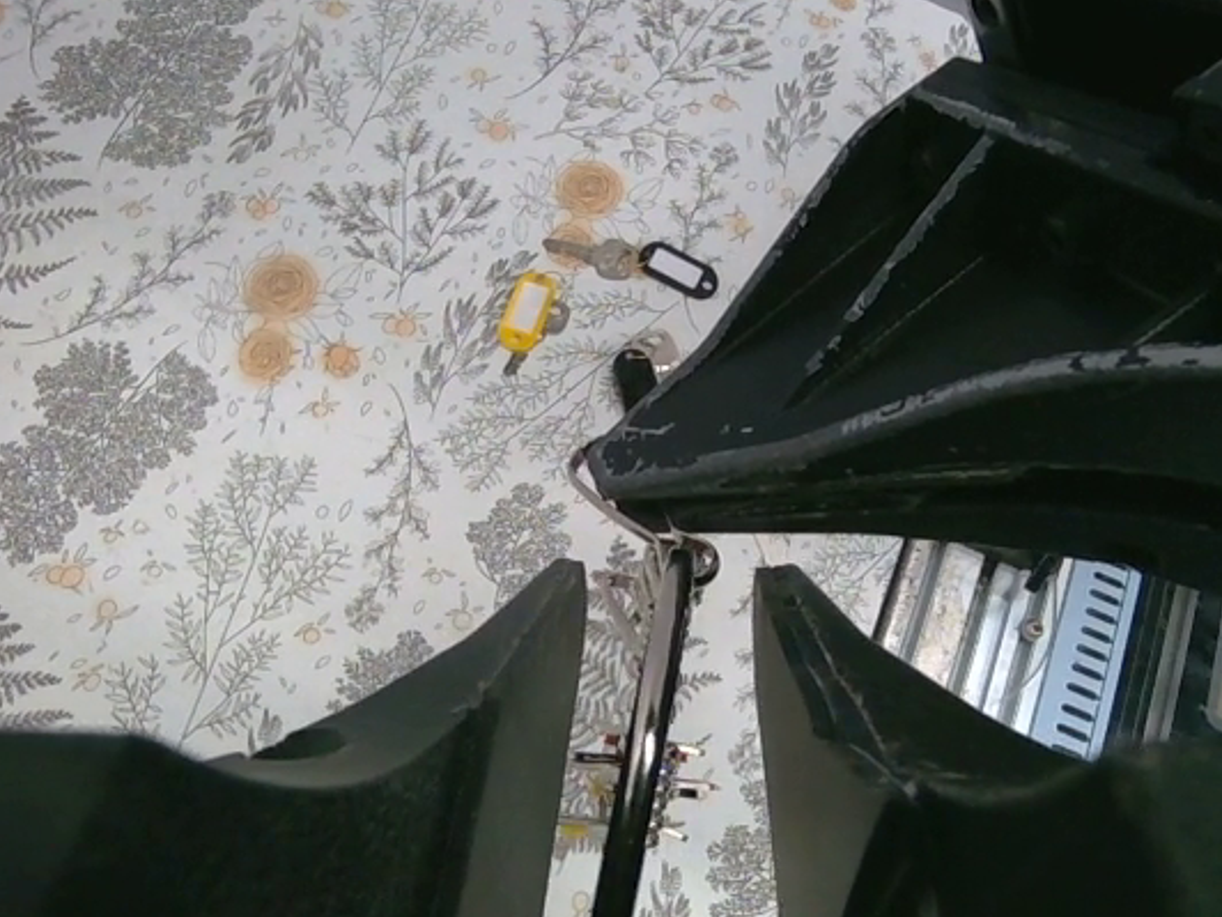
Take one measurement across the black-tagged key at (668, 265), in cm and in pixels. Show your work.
True span ≈ 4.8 cm
Endpoints: (640, 251), (714, 288)
Span in the image = √((714 − 640)² + (288 − 251)²) = 83 px
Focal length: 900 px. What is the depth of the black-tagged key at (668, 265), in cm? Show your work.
Distance from the camera = focal length × true span ÷ span in the image = 900 × 4.8 ÷ 83 = 52.0 cm
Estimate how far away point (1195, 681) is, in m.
0.485
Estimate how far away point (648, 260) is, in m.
0.514
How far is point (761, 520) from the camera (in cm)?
13.6
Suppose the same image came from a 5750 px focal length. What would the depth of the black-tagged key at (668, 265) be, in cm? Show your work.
Distance from the camera = focal length × true span ÷ span in the image = 5750 × 4.8 ÷ 83 = 332.5 cm
